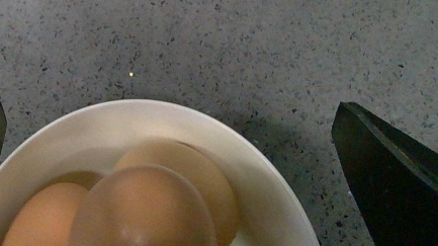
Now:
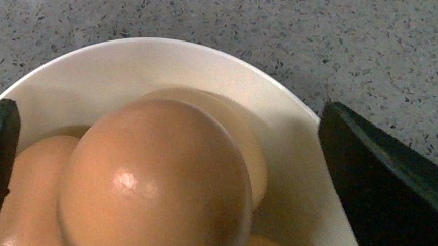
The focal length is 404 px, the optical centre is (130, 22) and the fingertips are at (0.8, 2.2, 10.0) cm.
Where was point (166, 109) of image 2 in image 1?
[152, 178]
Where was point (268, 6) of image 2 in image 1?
[246, 59]
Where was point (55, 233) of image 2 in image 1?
out of view
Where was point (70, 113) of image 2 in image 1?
[69, 162]
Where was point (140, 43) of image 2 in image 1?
[129, 103]
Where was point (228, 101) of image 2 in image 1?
[206, 155]
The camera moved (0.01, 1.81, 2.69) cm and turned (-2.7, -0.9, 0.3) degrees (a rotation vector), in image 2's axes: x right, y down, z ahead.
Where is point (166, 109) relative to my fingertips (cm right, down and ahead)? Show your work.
In image 1: (152, 178)
Lens distortion: small
Without the rotation = (152, 178) rotated by (2.7, 0.9, -0.3) degrees = (159, 157)
Parallax in y = 157 - 109 = 48 px
Pixels from centre = 157 - 22 = 135 px
Depth = (focal length * move down - pixels from centre * move ahead) / parallax = (404 * 1.81 - 135 * 2.69) / 48 = (731.24 - 363.15) / 48 = 368.09 / 48 = 7.7 cm
Right of the camera = (x - centre x) * depth / focal length = (166 - 130) * 7.7 / 404 = 0.7 cm
Down from the camera = (y - centre y) * depth / focal length = (109 - 22) * 7.7 / 404 = 1.7 cm
Offset = (right, down, depth) - fingertips = (0.7, 1.7, 7.7) - (0.8, 2.2, 10.0) = (-0.1, -0.5, -2.3) cm
Would the fingertips close on that exact spot? maybe
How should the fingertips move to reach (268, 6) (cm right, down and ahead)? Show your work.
In image 1: (246, 59)
Lens distortion: small
Without the rotation = (246, 59) rotated by (2.7, 0.9, -0.3) degrees = (253, 39)
Parallax in y = 39 - 6 = 33 px
Pixels from centre = 39 - 22 = 17 px
Depth = (focal length * move down - pixels from centre * move ahead) / parallax = (404 * 1.81 - 17 * 2.69) / 33 = (731.24 - 45.73) / 33 = 685.51 / 33 = 20.8 cm
Right of the camera = (x - centre x) * depth / focal length = (268 - 130) * 20.8 / 404 = 7.1 cm
Down from the camera = (y - centre y) * depth / focal length = (6 - 22) * 20.8 / 404 = -0.8 cm
Offset = (right, down, depth) - fingertips = (7.1, -0.8, 20.8) - (0.8, 2.2, 10.0) = (6.3, -3.0, 10.8) cm
Would the fingertips close on that exact spot? no
